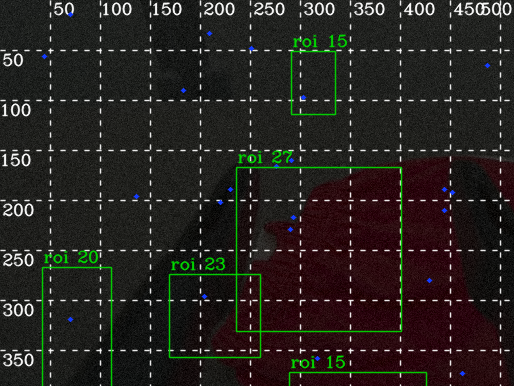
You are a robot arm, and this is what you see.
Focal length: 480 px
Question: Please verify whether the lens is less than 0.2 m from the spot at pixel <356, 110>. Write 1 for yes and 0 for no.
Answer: 0

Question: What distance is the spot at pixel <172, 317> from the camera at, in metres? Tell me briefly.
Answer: The spot at pixel <172, 317> sits 0.076 m from the camera.

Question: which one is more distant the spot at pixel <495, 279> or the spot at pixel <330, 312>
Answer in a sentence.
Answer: Of the spot at pixel <495, 279> and the spot at pixel <330, 312>, the more distant from the viewpoint is the spot at pixel <330, 312>.

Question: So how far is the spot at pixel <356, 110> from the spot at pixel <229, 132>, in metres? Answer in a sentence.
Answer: The straight-line distance between the spot at pixel <356, 110> and the spot at pixel <229, 132> is 0.105 m.

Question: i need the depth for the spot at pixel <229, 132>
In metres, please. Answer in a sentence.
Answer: Looking through the camera, the spot at pixel <229, 132> is about 0.374 m away.

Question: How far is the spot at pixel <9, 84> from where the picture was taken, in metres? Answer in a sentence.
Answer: The distance from the camera to the spot at pixel <9, 84> is 0.735 m.

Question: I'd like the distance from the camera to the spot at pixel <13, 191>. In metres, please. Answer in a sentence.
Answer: The spot at pixel <13, 191> has a depth from the camera of 0.337 m.

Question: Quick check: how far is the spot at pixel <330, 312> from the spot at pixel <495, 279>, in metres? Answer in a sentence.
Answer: The distance of the spot at pixel <330, 312> from the spot at pixel <495, 279> is about 0.137 m.

